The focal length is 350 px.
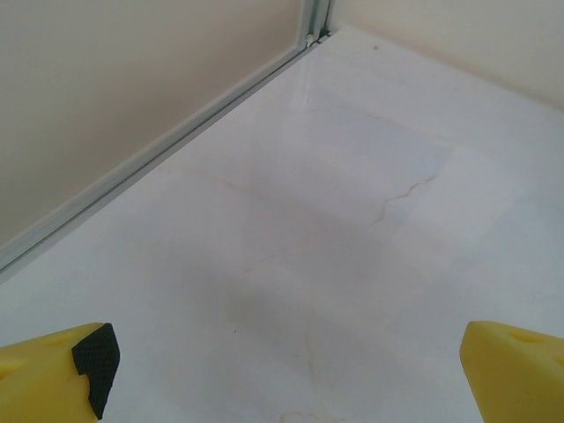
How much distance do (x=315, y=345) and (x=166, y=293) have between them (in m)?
0.104

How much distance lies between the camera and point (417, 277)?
259 mm

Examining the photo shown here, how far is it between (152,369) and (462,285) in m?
0.222

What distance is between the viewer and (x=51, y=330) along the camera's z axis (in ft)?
0.679

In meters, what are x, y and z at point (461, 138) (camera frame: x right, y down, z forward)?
(0.191, -0.077, 0.367)

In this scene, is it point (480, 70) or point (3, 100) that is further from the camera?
point (480, 70)

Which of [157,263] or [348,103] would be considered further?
[348,103]

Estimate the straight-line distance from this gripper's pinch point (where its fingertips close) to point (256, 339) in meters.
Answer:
0.134

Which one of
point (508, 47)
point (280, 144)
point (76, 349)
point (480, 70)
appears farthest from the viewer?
point (480, 70)

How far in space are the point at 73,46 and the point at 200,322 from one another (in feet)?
0.701

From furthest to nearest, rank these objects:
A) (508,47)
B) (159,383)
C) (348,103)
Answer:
(508,47) → (348,103) → (159,383)

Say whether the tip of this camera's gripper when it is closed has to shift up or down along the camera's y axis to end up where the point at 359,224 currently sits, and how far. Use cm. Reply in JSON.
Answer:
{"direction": "up", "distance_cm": 2.4}

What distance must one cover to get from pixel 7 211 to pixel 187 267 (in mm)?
149

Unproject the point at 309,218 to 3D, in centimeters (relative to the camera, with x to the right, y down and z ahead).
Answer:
(2.2, 0.6, 28.1)

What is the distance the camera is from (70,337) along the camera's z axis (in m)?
0.081

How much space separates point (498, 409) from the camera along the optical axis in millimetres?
80

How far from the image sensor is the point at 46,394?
0.221 ft

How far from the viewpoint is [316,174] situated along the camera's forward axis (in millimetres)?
311

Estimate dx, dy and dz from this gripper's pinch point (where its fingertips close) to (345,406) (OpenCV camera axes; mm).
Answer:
(35, 79, 107)

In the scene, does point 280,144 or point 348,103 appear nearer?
point 280,144

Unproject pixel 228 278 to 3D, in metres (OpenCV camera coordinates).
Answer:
(-0.037, 0.047, 0.241)

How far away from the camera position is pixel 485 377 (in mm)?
84

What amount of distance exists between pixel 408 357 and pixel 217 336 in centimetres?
12.3

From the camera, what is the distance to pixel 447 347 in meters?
0.228

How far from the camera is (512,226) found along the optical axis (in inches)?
11.83

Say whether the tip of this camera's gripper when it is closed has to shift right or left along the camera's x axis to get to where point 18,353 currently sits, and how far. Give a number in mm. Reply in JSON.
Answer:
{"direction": "left", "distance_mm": 58}

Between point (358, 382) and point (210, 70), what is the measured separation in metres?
0.341
